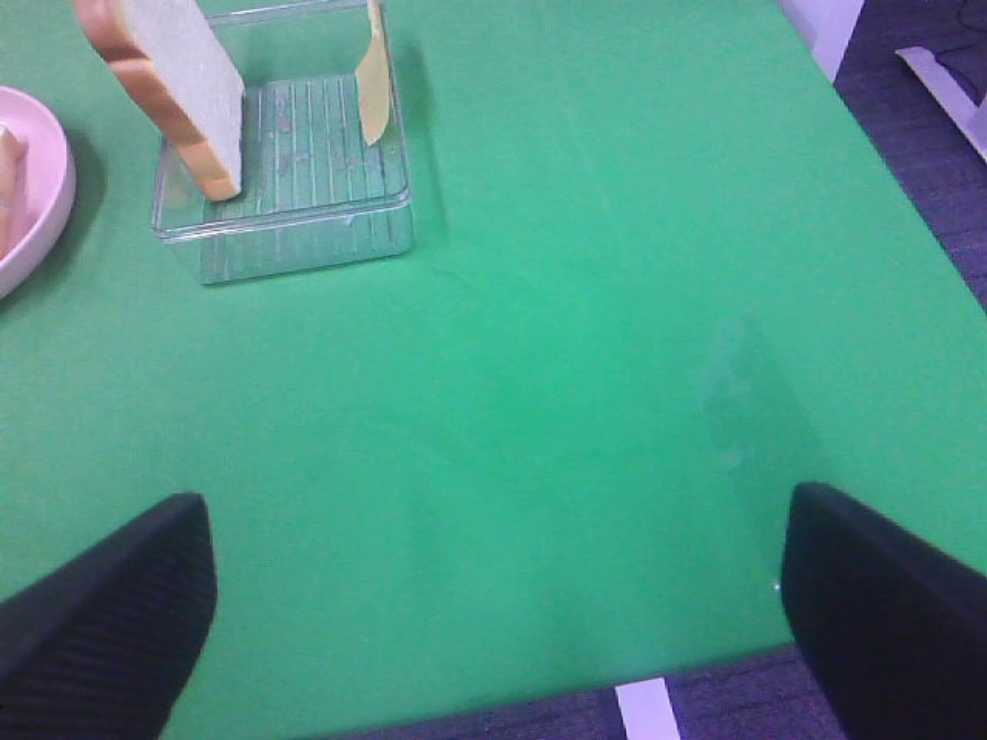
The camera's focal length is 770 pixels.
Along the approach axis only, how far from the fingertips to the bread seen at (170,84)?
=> 32.0 cm.
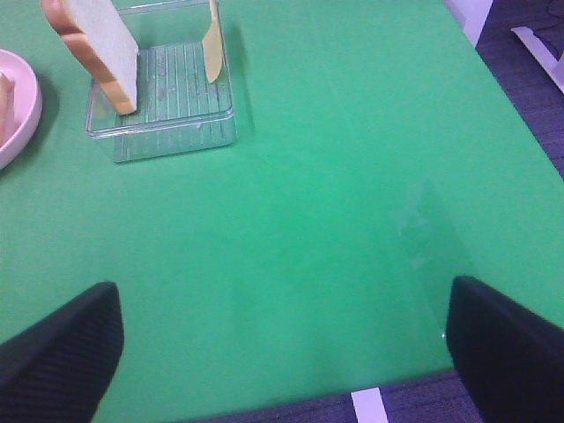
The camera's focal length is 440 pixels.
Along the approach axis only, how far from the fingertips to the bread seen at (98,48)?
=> 32.3 cm.
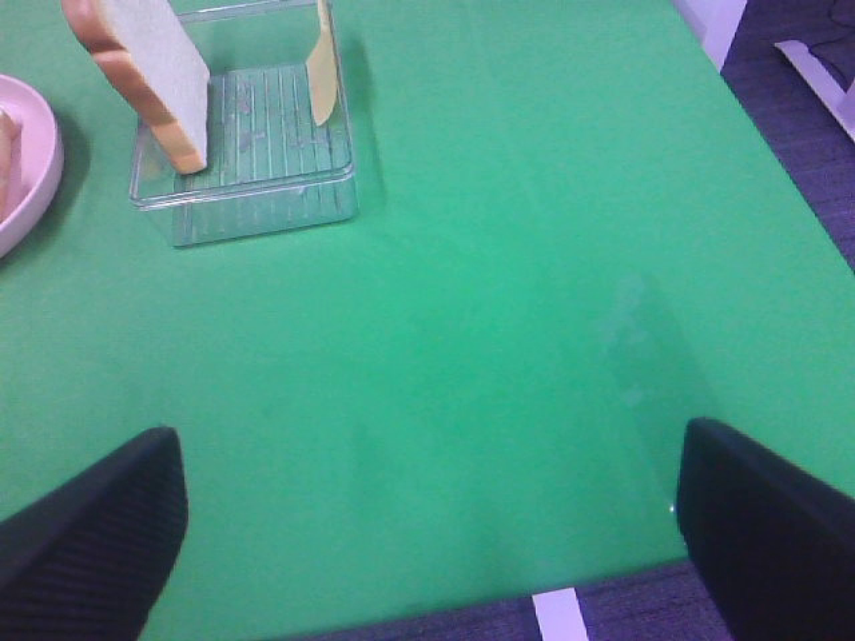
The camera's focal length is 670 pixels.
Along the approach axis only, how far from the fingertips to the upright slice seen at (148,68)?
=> 32.7 cm.
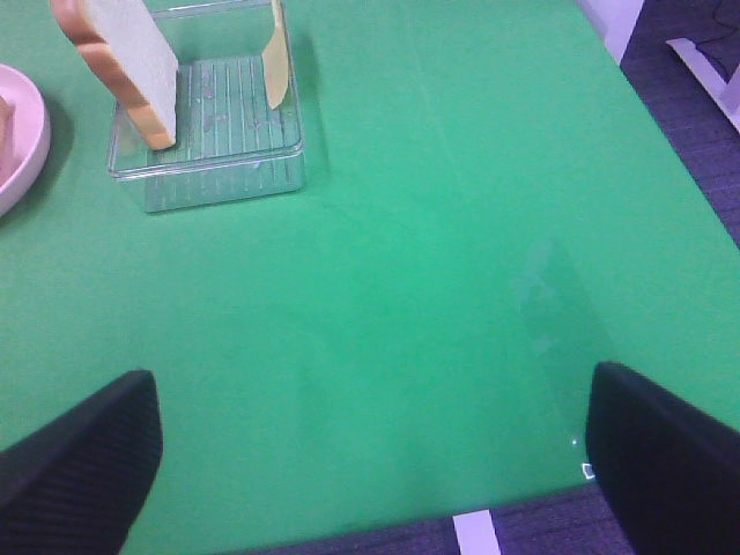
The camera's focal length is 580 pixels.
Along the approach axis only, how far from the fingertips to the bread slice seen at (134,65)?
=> 33.9 cm.
